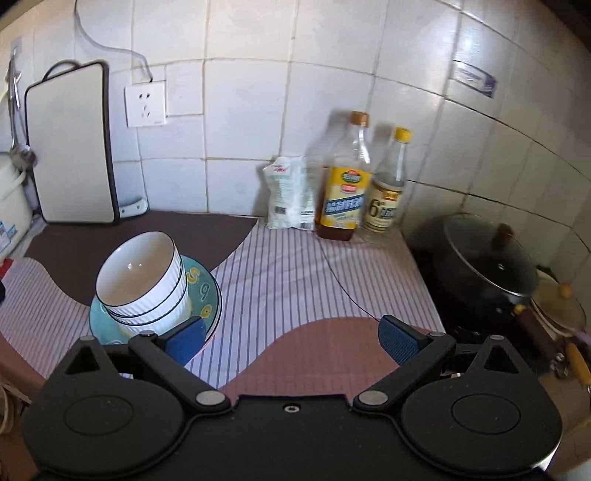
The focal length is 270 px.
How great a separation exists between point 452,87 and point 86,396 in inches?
24.57

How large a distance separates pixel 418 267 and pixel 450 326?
6.13 inches

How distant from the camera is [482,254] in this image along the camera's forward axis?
0.42m

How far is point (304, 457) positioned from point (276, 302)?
39.6cm

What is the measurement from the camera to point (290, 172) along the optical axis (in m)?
0.52

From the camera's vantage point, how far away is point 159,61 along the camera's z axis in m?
0.36

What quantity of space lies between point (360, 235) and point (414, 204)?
15.7 centimetres

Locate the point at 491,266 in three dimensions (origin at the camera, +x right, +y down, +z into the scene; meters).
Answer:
(0.359, 0.016, 0.398)

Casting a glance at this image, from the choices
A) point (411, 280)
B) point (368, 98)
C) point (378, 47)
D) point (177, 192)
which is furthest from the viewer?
point (177, 192)

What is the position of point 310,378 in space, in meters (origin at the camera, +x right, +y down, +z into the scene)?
(0.026, 0.163, 0.343)

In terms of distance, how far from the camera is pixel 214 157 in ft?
1.69

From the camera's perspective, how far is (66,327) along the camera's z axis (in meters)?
0.33

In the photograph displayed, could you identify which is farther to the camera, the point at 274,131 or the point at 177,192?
the point at 177,192

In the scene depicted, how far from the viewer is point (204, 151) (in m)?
0.50

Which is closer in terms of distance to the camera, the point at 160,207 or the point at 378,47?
the point at 378,47

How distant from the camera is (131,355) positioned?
7.8 cm

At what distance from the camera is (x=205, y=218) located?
1.888ft

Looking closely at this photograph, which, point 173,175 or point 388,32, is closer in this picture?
point 388,32

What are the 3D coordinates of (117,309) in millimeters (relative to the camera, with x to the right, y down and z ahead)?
(-187, 56, 248)

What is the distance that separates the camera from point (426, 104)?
426mm

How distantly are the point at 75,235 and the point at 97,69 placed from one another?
369 mm

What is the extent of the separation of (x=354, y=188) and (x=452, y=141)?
25.7 centimetres

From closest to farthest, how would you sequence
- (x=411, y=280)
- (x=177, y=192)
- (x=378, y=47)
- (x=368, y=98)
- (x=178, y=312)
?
(x=178, y=312), (x=378, y=47), (x=368, y=98), (x=411, y=280), (x=177, y=192)
